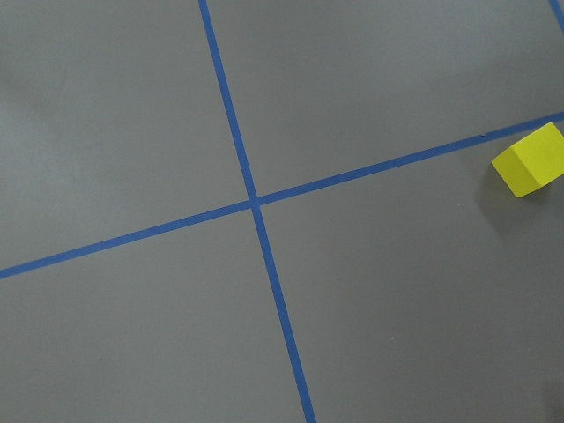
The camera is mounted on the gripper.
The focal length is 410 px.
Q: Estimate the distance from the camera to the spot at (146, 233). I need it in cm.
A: 46.9 centimetres.
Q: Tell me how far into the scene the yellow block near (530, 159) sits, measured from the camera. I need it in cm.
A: 39.7 centimetres.
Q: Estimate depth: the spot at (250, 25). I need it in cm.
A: 50.4 centimetres.
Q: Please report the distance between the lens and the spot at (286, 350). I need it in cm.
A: 43.5 centimetres.
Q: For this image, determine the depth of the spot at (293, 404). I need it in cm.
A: 42.5 centimetres.
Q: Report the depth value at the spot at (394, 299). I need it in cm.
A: 43.5 centimetres.
